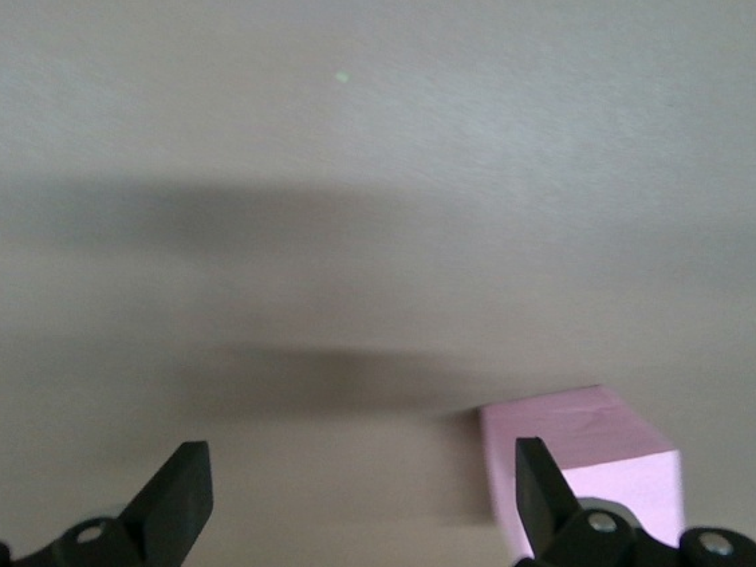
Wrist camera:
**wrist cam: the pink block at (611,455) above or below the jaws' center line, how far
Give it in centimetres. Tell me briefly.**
1.9 cm down in the wrist view.

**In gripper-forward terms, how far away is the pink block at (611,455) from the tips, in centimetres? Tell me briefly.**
Looks like 2.8 cm.

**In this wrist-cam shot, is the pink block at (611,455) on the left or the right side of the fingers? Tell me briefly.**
Hmm, right.

